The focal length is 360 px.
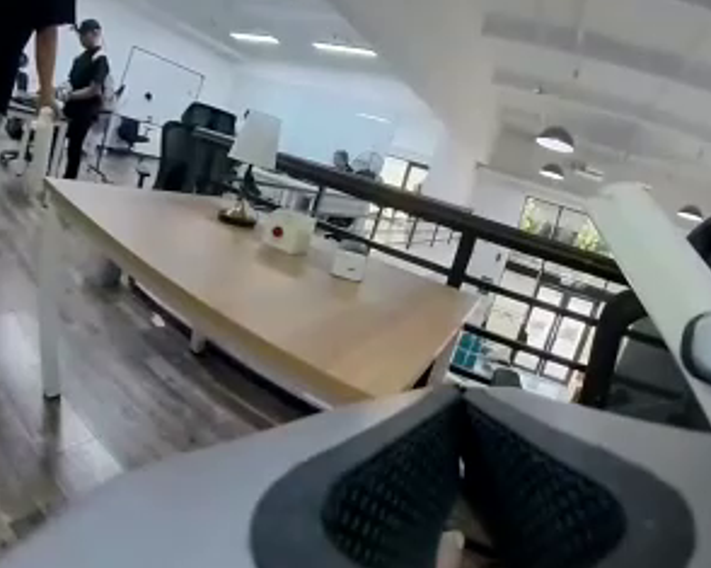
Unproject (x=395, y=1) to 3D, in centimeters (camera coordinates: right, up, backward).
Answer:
(22.5, 230.9, -244.3)

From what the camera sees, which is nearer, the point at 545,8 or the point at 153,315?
the point at 153,315

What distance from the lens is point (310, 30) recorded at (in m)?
5.193

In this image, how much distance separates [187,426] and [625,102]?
5972 millimetres

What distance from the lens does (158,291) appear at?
69.9 centimetres

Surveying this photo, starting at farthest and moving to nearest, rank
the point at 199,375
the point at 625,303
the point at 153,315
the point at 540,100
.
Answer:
the point at 540,100, the point at 153,315, the point at 199,375, the point at 625,303

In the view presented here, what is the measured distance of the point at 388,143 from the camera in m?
5.364

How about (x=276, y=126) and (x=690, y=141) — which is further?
(x=690, y=141)

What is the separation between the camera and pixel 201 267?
79.1 cm

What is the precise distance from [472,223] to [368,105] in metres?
4.845

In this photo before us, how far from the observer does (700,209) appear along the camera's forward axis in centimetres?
446.8

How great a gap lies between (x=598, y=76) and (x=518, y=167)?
2.159 m

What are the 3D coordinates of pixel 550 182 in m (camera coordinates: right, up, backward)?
(3.271, 1.666, -5.412)

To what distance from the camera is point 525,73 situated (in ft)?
14.458

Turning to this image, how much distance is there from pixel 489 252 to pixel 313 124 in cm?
373.6

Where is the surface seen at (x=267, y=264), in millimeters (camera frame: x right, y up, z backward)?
(-222, 45, -939)

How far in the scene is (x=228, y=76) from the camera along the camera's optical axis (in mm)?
5626

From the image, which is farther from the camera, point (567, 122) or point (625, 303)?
point (567, 122)

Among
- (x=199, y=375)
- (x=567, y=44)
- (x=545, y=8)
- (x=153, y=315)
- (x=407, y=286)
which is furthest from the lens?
(x=567, y=44)

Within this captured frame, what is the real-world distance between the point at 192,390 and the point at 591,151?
6.398m

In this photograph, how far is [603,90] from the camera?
155.02 inches

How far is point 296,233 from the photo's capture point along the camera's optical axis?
1.068 m

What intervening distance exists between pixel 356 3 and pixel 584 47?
314.0 cm
